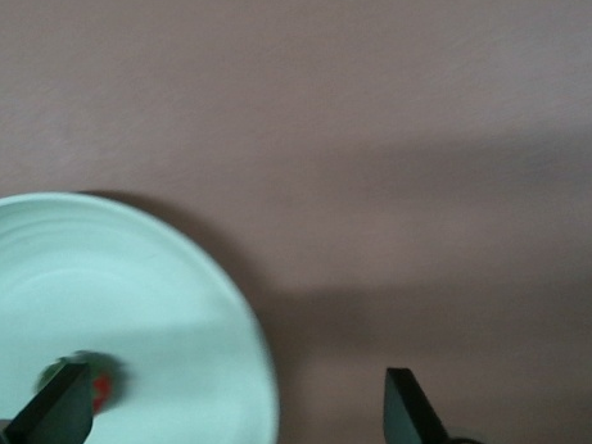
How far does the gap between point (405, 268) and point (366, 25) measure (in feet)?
0.38

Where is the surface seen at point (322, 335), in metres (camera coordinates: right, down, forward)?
(0.013, 0.056, 0.248)

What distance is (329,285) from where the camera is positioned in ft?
0.80

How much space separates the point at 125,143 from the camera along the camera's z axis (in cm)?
23.4

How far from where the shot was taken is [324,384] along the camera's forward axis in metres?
0.25

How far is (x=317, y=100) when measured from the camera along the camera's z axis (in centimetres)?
23.3

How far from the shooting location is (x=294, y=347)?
0.25 metres

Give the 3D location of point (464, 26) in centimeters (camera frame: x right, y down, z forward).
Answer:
(7.7, -9.0, 22.9)

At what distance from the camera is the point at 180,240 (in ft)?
0.70

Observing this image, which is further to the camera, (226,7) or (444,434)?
(226,7)

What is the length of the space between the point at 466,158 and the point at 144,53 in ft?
0.53

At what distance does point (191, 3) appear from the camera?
22.6 centimetres

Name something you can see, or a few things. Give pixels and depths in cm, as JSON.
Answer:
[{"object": "plate", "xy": [163, 317], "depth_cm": 24.2}]

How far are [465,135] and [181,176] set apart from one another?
0.14 meters

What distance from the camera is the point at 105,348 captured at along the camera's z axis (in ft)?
0.80

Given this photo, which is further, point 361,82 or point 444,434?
point 361,82

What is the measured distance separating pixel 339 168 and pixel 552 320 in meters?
0.13
